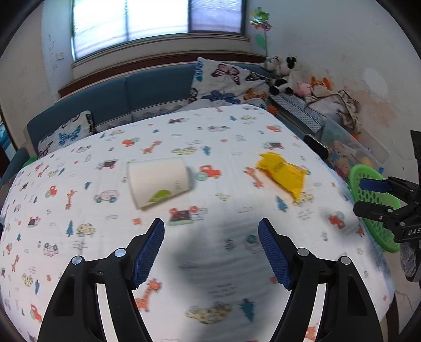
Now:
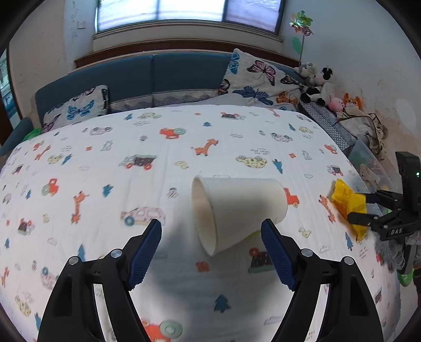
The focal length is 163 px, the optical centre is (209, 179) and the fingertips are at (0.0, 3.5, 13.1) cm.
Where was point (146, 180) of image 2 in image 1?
[110, 174]
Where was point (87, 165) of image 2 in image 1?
[75, 173]
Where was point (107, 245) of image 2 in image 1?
[86, 217]
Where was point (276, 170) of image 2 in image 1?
[202, 153]
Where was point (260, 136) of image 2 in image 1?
[197, 131]
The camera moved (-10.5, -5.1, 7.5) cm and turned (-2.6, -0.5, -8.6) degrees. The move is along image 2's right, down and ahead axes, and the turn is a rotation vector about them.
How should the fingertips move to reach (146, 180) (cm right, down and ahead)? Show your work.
Match in image 1: (110, 174)
Lens distortion: too large to triangulate
Depth: about 20.3 cm
Right of the camera: about -8.3 cm
Down from the camera: about 0.1 cm
From the fingertips = (right, down, depth) - fingertips = (-8.3, 0.1, 20.3) - (0.0, 3.5, 13.1) = (-8.3, -3.4, 7.2) cm
If I closed now, would that point be between the fingertips? no
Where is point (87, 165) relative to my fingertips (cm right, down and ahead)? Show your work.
Match in image 1: (75, 173)
Lens distortion: too large to triangulate
Depth: about 20.6 cm
Right of the camera: about -19.6 cm
Down from the camera: about -2.2 cm
From the fingertips = (right, down, depth) - fingertips = (-19.6, -2.2, 20.6) - (0.0, 3.5, 13.1) = (-19.6, -5.7, 7.5) cm
If I closed now, would that point be between the fingertips? no
